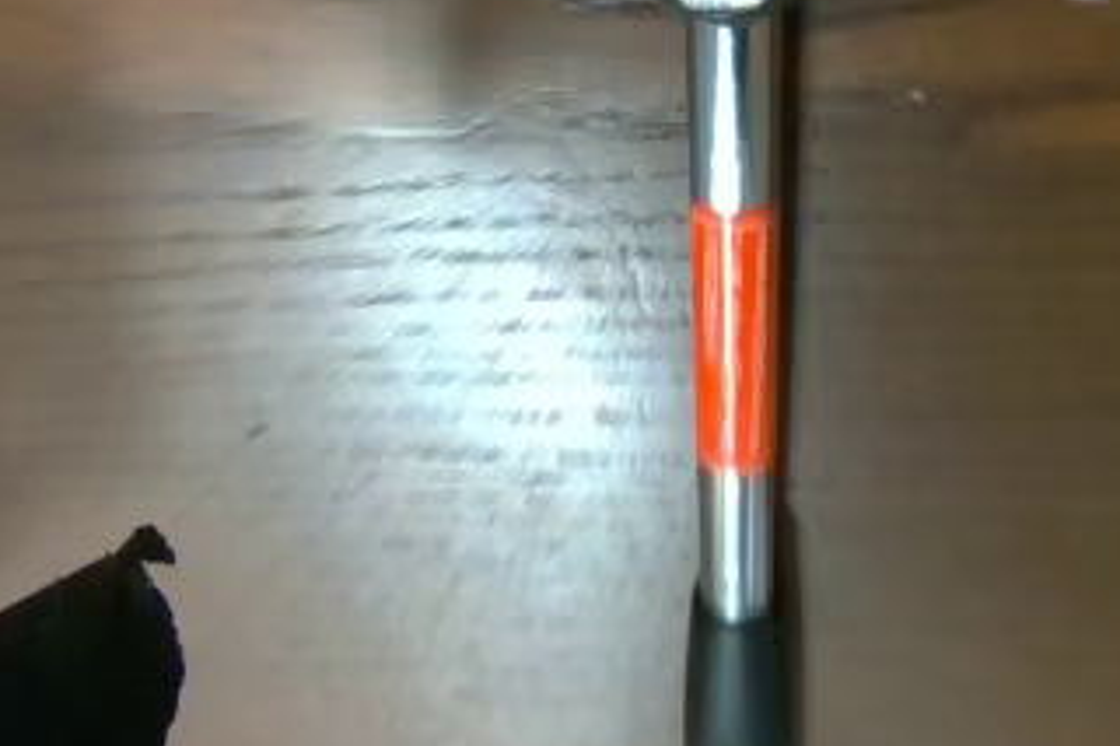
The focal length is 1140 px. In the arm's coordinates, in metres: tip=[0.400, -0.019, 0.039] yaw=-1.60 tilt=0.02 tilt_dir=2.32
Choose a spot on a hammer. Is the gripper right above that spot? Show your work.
Hammer: at (719, 309)
Spot straight below the gripper: (713, 382)
Gap right in the picture ≈ 0.001 m
Gap up in the picture ≈ 0.009 m
Picture right, in the arm's axes = (cos(yaw), sin(yaw)) = (cos(-1.60), sin(-1.60)) = (-0.029, -1.000)
Picture up, in the arm's axes = (-sin(yaw), cos(yaw)) = (1.000, -0.029)
Move = gap right * picture right + gap up * picture up = 0.001 * (-0.029, -1.000) + 0.009 * (1.000, -0.029) = (0.009, -0.001) m
Target = tip + move = (0.400, -0.019) + (0.009, -0.001) = (0.409, -0.020) m
Distance to move = sqrt(0.009^2 + (-0.001)^2) = 0.009 m
Lined up (within 0.02 m)? 0.009 < 0.02, so yes
